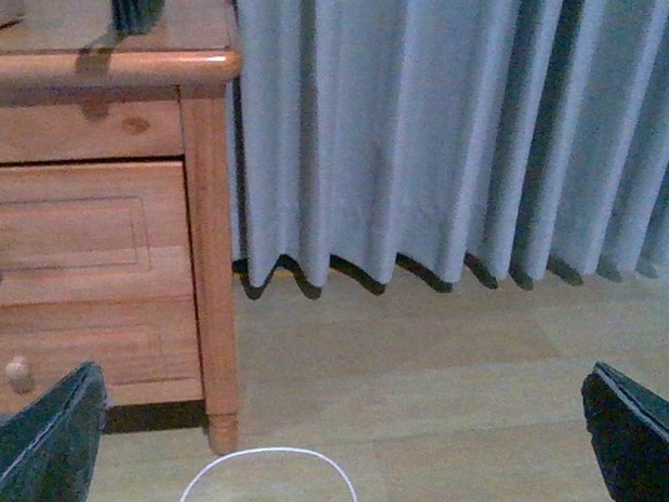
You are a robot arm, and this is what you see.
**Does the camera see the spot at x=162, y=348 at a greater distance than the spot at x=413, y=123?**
No

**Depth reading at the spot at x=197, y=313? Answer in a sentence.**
The z-distance from the camera to the spot at x=197, y=313 is 61.8 cm.

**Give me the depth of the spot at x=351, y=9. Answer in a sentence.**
In camera coordinates, the spot at x=351, y=9 has a depth of 82.7 cm.

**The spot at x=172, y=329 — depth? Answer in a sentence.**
Looking through the camera, the spot at x=172, y=329 is about 62.2 cm away.

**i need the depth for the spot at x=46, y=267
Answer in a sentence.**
In camera coordinates, the spot at x=46, y=267 has a depth of 54.7 cm.

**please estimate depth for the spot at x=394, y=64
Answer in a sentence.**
Measured from the camera, the spot at x=394, y=64 is 86.6 cm away.

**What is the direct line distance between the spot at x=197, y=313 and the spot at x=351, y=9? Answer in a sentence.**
From the spot at x=197, y=313 to the spot at x=351, y=9 it is 48.5 cm.

